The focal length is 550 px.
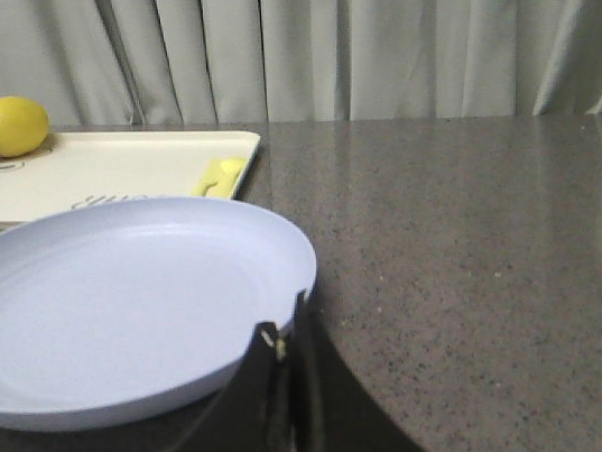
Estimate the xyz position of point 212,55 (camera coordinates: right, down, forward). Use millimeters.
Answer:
(-120, -230, 738)

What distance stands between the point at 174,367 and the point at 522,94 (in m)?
0.616

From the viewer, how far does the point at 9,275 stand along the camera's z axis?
360mm

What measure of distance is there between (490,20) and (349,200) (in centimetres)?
34.6

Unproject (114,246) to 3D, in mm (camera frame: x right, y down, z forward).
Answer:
(-137, 15, 402)

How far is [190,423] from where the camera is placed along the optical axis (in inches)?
9.95

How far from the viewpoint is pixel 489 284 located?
0.351 meters

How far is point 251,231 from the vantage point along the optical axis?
388 millimetres

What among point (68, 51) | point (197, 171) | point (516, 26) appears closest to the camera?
point (197, 171)

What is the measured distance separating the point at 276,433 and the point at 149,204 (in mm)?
361

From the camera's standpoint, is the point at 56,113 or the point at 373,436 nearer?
the point at 373,436

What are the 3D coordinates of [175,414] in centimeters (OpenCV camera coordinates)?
(-5.8, 8.7, 25.8)

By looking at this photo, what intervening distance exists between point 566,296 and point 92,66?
2.155 ft

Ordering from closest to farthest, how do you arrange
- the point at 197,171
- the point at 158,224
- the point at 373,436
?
1. the point at 373,436
2. the point at 158,224
3. the point at 197,171

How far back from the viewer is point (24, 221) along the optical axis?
1.410ft

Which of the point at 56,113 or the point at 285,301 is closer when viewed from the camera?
the point at 285,301

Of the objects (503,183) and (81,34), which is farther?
(81,34)

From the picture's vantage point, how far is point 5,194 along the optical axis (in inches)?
20.90

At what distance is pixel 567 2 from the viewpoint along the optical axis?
0.655 meters

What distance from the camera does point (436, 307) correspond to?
1.081ft

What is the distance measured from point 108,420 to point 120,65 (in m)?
0.618

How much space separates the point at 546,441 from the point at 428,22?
1.880 feet

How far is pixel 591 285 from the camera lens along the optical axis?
1.136ft
